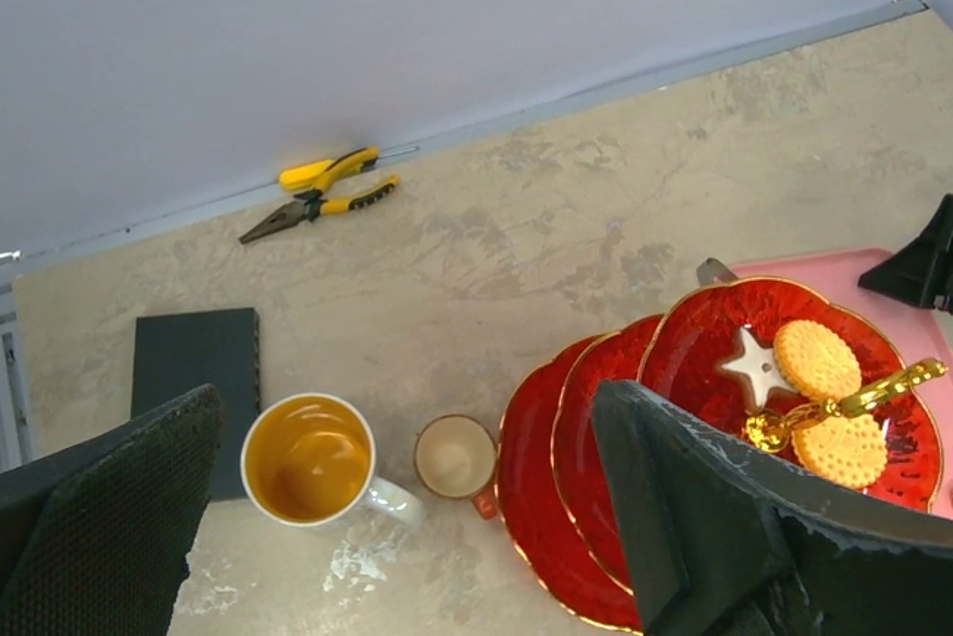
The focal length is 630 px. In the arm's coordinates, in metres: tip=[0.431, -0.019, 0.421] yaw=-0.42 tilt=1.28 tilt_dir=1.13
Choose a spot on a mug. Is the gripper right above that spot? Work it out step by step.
Mug: at (310, 445)
Going straight down, the gripper lands at: (409, 524)
Error right in the image ≈ -0.076 m
Error up in the image ≈ 0.059 m
Image right, in the arm's axes = (cos(yaw), sin(yaw)) = (cos(-0.42), sin(-0.42)) = (0.913, -0.408)
Image up, in the arm's axes = (-sin(yaw), cos(yaw)) = (0.408, 0.913)
Move = error right × image right + error up × image up = -0.076 × (0.913, -0.408) + 0.059 × (0.408, 0.913) = (-0.045, 0.085) m
Goal = tip + move = (0.431, -0.019) + (-0.045, 0.085) = (0.386, 0.066) m
Distance to move = √((-0.045)² + 0.085²) = 0.096 m
Lined up (within 0.02 m)? 0.096 ≥ 0.02, so no
